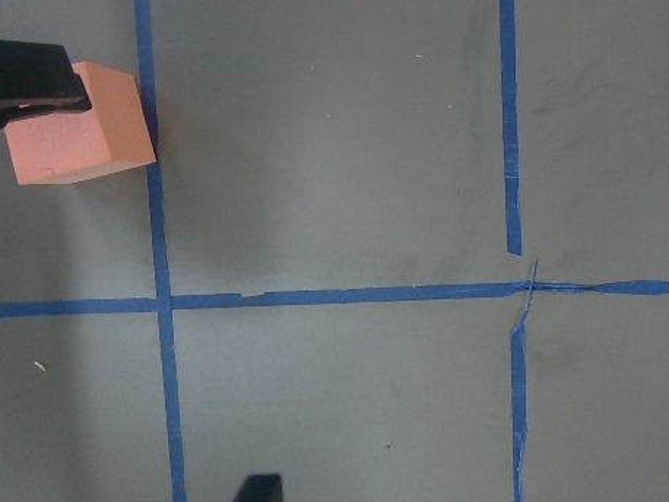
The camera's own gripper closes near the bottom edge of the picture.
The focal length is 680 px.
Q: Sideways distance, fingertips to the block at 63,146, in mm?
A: 234 mm to the left
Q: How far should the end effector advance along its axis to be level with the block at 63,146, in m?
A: about 0.247 m
